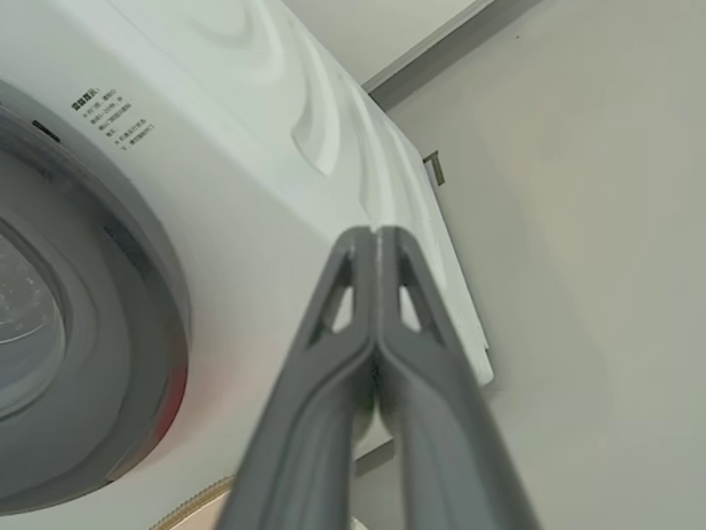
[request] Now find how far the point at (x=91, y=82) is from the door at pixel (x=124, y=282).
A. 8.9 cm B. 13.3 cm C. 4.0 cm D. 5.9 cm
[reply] B. 13.3 cm
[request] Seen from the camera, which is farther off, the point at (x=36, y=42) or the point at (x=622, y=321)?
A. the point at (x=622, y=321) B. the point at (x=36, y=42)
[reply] A. the point at (x=622, y=321)
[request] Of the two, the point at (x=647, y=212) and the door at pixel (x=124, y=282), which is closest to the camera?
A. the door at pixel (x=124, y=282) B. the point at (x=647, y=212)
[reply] A. the door at pixel (x=124, y=282)
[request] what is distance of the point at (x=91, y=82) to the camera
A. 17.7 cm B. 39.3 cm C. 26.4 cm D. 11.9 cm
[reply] B. 39.3 cm
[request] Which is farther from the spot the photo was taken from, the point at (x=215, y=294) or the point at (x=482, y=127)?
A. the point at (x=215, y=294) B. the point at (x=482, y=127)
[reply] B. the point at (x=482, y=127)
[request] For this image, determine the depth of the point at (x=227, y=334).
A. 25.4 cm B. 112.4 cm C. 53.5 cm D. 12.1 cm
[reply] C. 53.5 cm
